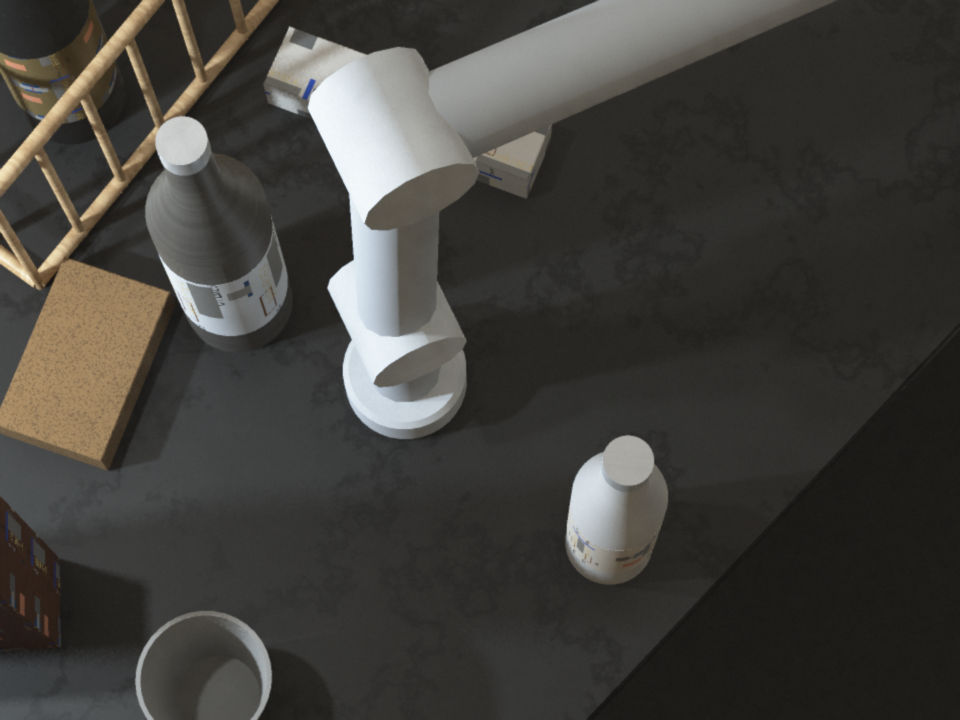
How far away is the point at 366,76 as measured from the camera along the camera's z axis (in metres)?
1.123

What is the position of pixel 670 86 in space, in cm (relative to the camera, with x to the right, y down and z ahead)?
(13.8, -19.8, 162.7)

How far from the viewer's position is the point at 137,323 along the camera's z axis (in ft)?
5.081

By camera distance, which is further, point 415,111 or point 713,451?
point 713,451

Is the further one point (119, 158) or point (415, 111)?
point (119, 158)

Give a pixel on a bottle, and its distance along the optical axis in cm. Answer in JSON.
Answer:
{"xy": [217, 241], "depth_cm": 137.9}

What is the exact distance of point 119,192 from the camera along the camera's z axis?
1.598 m

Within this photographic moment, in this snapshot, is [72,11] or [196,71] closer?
[72,11]

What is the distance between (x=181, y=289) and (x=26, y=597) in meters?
0.221

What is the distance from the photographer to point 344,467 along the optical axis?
154.9 centimetres

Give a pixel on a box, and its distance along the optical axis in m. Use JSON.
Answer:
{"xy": [85, 363], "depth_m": 1.541}

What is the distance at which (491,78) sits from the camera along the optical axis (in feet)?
3.738

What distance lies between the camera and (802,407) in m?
1.559

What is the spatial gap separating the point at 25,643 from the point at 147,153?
0.359m

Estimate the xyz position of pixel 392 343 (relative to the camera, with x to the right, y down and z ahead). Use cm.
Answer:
(-5.4, -1.0, 138.1)

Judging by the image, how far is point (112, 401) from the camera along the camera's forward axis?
1.533 meters

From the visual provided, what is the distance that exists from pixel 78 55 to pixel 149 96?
6.6cm

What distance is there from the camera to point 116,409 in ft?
5.025

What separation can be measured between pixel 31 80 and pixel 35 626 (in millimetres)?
365
